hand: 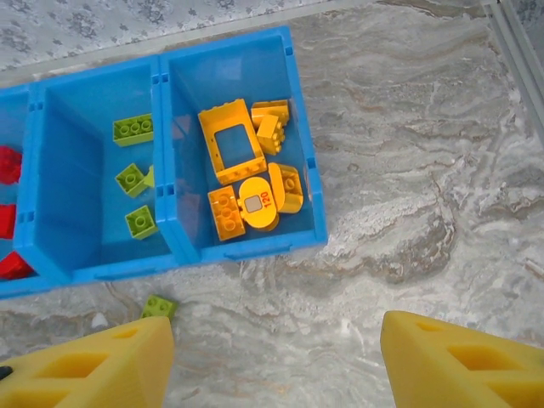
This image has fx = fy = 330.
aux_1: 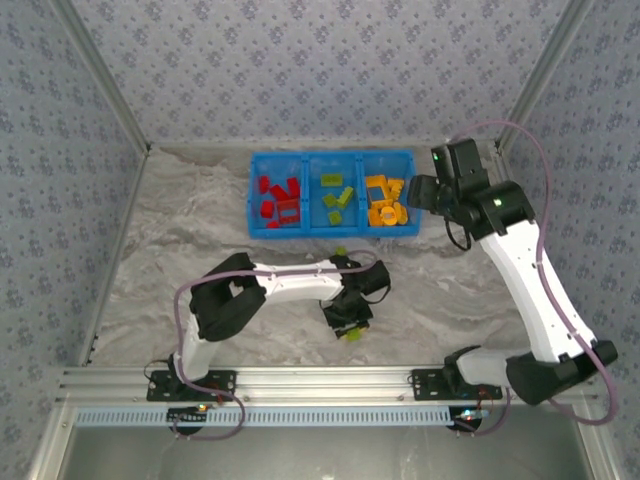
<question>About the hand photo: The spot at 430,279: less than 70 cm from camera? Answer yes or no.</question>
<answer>yes</answer>
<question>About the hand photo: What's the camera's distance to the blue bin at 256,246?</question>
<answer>About 35.7 cm from the camera.</answer>
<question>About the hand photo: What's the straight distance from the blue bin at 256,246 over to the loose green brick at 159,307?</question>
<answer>Straight line: 14.0 cm.</answer>
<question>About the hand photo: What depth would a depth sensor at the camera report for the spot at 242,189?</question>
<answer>It's roughly 40.0 cm from the lens.</answer>
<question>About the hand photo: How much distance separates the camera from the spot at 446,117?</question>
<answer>43.3 cm.</answer>
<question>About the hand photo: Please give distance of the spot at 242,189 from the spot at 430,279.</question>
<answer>About 24.2 cm.</answer>
